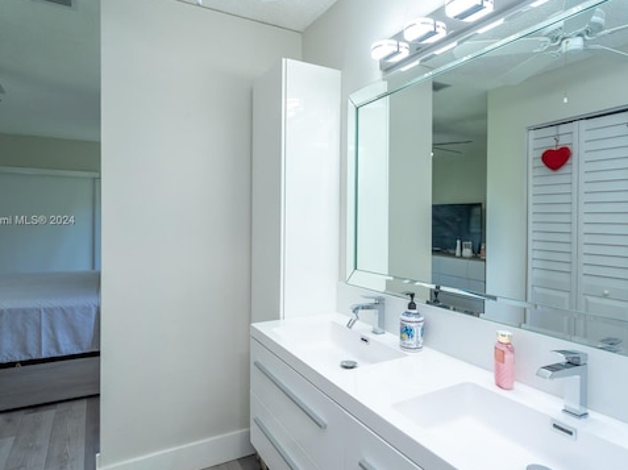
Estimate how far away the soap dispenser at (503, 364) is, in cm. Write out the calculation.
Edges: (504, 330), (504, 389)
Real size ≈ 16.7 cm
Size in the image = 389 - 330 = 59 px
Focal length ≈ 400 px
Distance = focal length * real size / size in the image = 400 * 16.7 / 59 = 113.2 cm
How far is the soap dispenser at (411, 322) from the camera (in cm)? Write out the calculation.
Edges: (411, 292), (411, 351)
Real size ≈ 21.6 cm
Size in the image = 351 - 292 = 59 px
Distance = focal length * real size / size in the image = 400 * 21.6 / 59 = 146.4 cm
